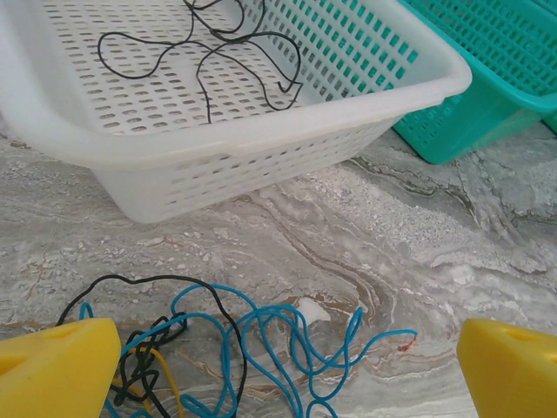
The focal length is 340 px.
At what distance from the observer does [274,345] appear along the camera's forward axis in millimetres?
191

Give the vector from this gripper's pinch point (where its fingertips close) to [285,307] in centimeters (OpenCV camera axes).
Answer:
(0.0, 2.3, 11.0)

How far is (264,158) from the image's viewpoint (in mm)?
184

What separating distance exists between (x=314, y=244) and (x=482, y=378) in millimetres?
160

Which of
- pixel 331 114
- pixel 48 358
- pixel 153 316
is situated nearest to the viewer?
pixel 48 358

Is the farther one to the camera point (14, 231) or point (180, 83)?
point (180, 83)

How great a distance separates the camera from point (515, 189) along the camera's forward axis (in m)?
0.350

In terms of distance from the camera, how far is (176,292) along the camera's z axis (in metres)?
0.193

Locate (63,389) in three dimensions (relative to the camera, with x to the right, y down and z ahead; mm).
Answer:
(-47, 39, 73)

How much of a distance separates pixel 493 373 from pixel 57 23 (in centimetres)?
37.9

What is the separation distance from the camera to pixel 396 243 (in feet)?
0.855

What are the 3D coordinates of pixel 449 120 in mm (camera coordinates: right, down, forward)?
(141, -75, 286)

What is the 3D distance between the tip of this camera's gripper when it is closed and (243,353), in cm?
10.0

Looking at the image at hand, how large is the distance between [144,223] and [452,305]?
0.707 feet

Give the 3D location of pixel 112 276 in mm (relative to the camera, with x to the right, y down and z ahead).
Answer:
(-88, 35, 176)

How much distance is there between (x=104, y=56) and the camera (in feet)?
0.930

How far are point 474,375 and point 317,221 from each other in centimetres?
17.1

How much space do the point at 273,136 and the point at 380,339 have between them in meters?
0.148

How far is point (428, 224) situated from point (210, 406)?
214 mm

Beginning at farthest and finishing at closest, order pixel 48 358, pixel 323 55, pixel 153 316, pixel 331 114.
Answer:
pixel 323 55 > pixel 153 316 > pixel 331 114 > pixel 48 358

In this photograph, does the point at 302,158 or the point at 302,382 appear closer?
the point at 302,382

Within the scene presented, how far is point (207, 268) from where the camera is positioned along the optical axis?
0.207 m

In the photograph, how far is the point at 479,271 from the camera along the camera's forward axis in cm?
26.8

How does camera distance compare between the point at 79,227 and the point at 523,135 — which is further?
the point at 523,135

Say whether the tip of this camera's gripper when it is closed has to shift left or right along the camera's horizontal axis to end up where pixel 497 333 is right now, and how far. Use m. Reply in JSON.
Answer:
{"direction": "right", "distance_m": 0.049}

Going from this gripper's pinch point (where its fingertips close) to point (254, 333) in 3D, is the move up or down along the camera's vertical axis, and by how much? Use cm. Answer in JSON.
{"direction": "down", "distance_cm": 3.5}

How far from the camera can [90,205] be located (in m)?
0.209
